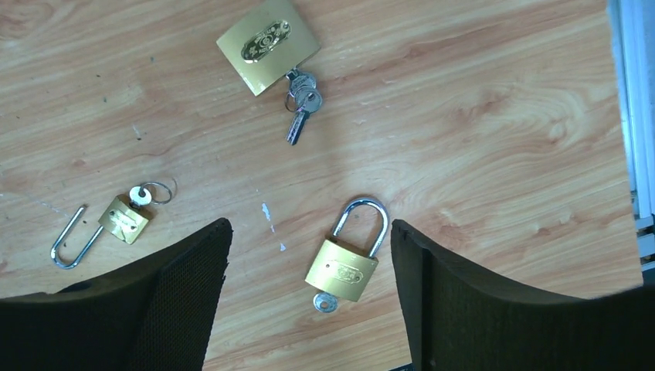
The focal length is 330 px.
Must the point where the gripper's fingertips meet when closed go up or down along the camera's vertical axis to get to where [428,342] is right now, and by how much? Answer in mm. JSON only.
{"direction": "down", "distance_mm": 27}

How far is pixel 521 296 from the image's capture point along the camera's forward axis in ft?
0.211

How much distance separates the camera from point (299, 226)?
10.50 inches

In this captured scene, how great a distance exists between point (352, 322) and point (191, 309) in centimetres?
21.2

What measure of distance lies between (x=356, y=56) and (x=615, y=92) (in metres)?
0.208

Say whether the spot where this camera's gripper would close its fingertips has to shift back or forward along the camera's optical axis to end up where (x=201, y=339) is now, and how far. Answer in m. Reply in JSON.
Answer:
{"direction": "back", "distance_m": 0.037}

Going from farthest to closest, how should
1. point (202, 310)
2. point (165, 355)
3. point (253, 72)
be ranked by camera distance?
point (253, 72)
point (202, 310)
point (165, 355)

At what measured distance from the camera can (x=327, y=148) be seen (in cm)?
25.5

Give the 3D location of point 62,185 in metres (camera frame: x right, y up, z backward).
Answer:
(-0.198, -0.001, -0.249)

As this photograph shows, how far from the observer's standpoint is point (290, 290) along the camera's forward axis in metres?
0.278

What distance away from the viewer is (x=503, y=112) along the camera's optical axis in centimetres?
25.7

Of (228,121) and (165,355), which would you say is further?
(228,121)

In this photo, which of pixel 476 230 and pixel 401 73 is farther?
pixel 476 230

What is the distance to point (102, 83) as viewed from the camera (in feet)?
0.771

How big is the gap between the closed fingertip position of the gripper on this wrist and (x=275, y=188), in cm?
11.6

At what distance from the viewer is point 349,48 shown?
240 mm

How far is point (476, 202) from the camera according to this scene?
0.271 meters

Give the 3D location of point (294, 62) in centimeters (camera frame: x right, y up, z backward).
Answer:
(-2.0, 8.3, -22.7)

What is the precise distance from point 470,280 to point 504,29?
0.236 meters

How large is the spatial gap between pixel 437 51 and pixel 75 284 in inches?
9.87

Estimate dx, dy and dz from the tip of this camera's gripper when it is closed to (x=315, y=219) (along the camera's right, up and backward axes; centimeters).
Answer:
(-0.1, -0.9, -11.7)

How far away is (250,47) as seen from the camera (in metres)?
0.222

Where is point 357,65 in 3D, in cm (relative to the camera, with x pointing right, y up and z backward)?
(2.4, 8.6, -24.3)

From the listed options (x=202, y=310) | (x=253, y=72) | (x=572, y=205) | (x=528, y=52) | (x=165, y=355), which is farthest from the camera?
(x=572, y=205)

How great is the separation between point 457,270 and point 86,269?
0.290 meters

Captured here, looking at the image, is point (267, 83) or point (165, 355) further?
point (267, 83)

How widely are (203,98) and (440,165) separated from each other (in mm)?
188
